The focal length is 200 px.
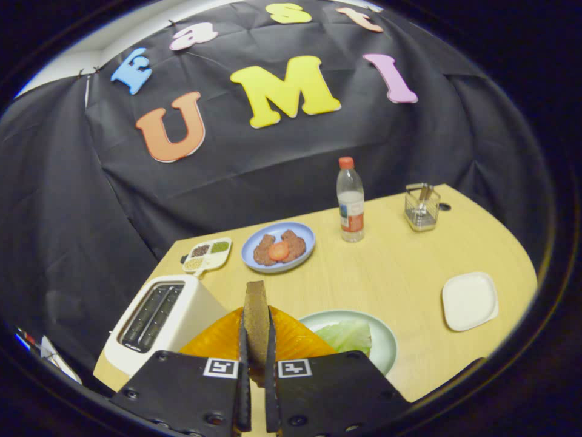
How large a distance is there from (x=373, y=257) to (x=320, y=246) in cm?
15.8

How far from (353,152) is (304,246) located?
0.487 metres

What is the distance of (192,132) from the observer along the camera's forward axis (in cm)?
65.4

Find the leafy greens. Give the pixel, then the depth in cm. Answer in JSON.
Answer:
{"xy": [345, 335], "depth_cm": 24.5}

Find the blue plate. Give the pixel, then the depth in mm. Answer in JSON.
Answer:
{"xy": [279, 245], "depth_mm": 534}

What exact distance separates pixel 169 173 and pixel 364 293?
86.4 centimetres

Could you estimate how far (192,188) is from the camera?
0.755m

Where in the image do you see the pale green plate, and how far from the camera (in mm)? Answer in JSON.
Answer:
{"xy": [382, 343], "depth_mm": 220}

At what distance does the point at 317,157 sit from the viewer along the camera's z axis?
72.9cm

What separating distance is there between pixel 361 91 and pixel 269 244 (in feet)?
2.489

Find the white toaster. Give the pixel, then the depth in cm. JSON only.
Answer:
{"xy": [164, 321], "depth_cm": 17.7}

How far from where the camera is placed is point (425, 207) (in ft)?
1.459

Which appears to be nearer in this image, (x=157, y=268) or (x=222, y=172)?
(x=157, y=268)

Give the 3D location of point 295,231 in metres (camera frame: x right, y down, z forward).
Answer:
(0.014, 0.046, 0.599)

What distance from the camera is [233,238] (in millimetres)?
683

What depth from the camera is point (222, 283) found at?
1.553 ft

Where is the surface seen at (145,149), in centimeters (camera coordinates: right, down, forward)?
(-64.2, -37.0, 64.6)

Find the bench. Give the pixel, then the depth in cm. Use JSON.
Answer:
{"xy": [401, 261], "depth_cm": 39.8}

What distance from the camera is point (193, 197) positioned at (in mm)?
771

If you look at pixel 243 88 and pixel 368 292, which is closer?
pixel 368 292

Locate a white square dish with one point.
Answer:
(469, 301)

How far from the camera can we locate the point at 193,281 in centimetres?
25.1

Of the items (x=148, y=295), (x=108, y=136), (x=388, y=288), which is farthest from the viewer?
(x=108, y=136)
